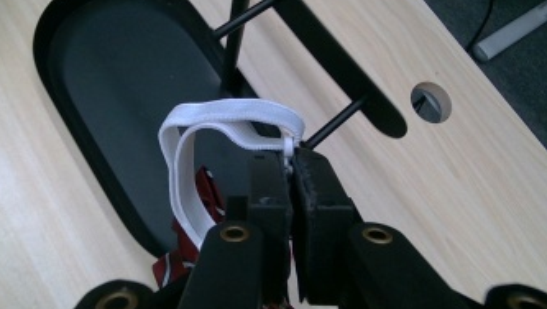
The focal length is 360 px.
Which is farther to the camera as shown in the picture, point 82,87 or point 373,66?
point 373,66

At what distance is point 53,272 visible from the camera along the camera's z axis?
281mm

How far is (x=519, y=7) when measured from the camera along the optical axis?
1.457m

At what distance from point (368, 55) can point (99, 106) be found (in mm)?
288

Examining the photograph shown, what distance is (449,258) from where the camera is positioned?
1.186ft

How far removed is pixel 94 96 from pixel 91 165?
67mm

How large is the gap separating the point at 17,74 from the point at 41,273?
0.598 ft

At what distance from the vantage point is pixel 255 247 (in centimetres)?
6.6

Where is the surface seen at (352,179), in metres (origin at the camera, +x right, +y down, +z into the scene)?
(0.077, 0.025, 0.360)

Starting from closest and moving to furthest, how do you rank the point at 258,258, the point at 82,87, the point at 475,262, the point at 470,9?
the point at 258,258 → the point at 82,87 → the point at 475,262 → the point at 470,9

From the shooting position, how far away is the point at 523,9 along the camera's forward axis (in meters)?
1.460

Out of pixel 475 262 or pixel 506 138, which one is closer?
pixel 475 262

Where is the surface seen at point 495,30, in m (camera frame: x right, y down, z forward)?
(0.842, -0.473, 1.404)

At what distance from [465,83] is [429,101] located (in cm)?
4.5

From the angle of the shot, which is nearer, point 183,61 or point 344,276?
point 344,276

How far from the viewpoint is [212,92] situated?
0.349 meters

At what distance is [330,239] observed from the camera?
0.249 ft

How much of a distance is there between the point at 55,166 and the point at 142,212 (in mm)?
87

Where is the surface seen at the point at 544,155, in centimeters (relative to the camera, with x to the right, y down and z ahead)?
(30.4, 0.1, 42.1)

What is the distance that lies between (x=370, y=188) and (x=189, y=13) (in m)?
0.253

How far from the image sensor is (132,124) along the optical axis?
325mm

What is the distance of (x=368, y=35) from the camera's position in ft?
1.347

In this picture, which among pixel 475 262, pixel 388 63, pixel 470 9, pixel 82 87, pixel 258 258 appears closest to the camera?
pixel 258 258
